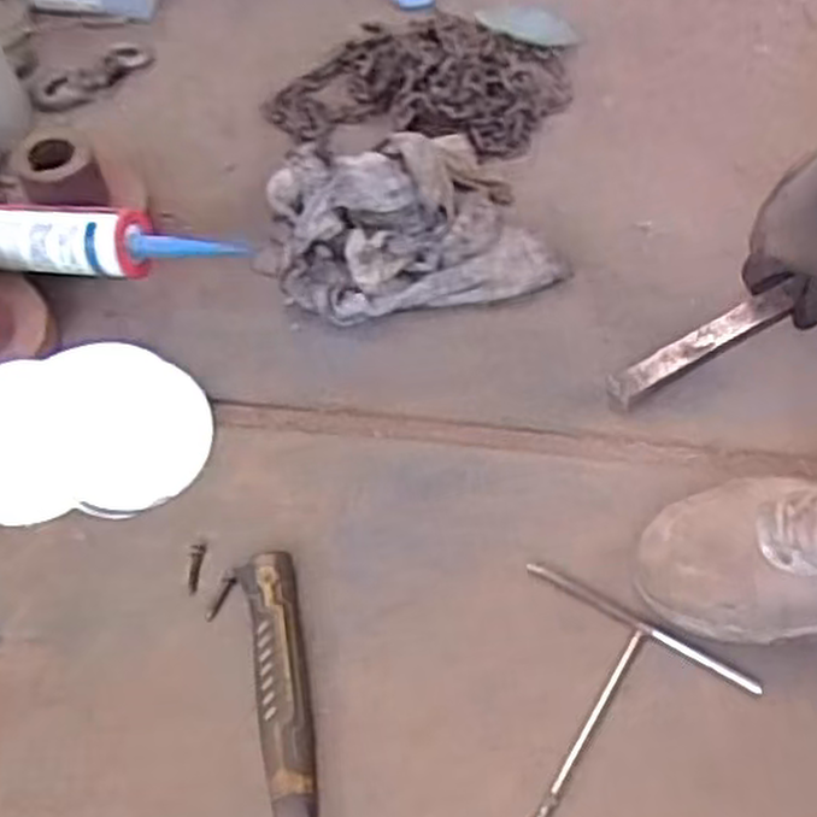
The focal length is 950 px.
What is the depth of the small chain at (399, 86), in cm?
95.5
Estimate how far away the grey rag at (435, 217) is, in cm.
81.9
